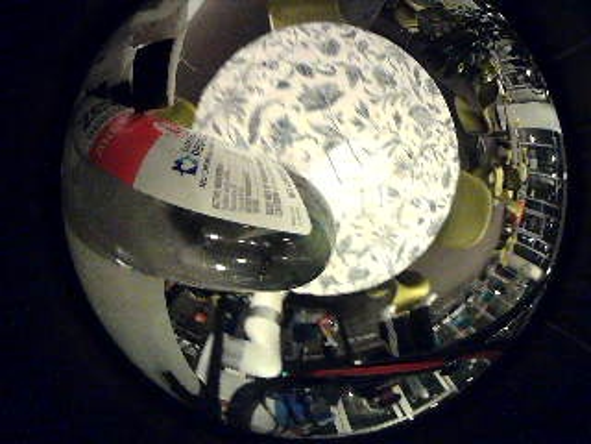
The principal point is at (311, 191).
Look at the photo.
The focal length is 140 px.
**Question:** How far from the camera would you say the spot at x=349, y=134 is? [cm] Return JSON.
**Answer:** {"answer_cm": 34.1}

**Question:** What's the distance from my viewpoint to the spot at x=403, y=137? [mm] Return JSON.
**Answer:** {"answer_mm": 370}

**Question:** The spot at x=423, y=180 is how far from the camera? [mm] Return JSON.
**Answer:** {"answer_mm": 392}

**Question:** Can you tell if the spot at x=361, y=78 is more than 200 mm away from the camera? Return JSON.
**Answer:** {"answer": true}

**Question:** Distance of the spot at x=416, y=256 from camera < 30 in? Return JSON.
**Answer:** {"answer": true}

